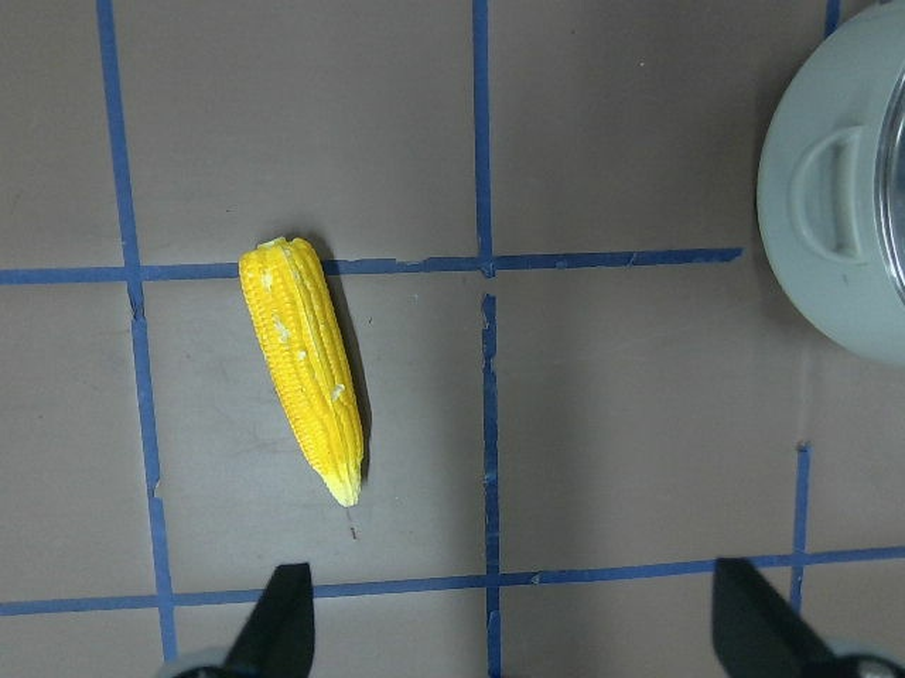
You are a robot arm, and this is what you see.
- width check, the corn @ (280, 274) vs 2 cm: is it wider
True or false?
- True
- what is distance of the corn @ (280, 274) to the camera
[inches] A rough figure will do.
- ~16 in
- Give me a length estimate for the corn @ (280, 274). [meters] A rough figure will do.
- ~0.19 m
